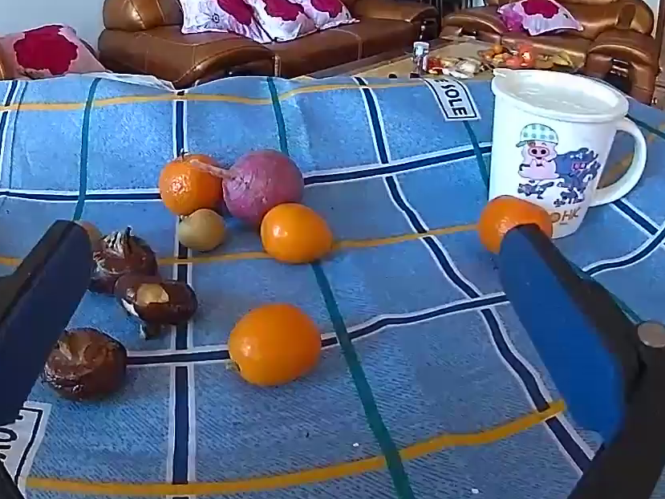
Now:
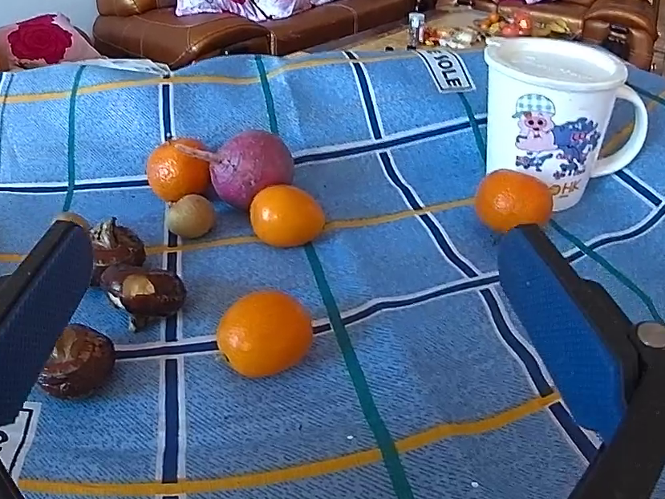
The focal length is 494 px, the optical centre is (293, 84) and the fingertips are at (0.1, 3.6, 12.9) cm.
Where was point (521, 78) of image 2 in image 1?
[525, 108]
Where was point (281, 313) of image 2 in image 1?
[291, 325]
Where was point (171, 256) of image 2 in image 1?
[181, 267]
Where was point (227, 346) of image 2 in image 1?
[238, 354]
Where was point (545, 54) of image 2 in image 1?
[548, 86]
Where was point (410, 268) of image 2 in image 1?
[414, 287]
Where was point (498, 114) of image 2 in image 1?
[502, 143]
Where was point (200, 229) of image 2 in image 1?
[210, 243]
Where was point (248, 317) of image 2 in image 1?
[259, 328]
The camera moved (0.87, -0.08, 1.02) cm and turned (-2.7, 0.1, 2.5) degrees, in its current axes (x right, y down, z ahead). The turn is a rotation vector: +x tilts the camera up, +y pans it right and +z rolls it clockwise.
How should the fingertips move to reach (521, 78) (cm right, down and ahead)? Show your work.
In image 1: (525, 108)
Lens distortion: too large to triangulate
Depth ≈ 26.7 cm
Right of the camera ≈ 13.3 cm
Down from the camera ≈ -0.4 cm
Offset = (right, down, depth) - fingertips = (13.3, -0.4, 26.7) - (0.1, 3.6, 12.9) = (13.2, -4.0, 13.8) cm
Between the fingers? no
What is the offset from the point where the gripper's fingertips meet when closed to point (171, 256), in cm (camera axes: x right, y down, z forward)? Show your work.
In image 1: (181, 267)
Lens distortion: too large to triangulate
Depth ≈ 26.6 cm
Right of the camera ≈ -7.0 cm
Down from the camera ≈ 9.9 cm
Offset = (right, down, depth) - fingertips = (-7.0, 9.9, 26.6) - (0.1, 3.6, 12.9) = (-7.1, 6.3, 13.7) cm
Between the fingers? no
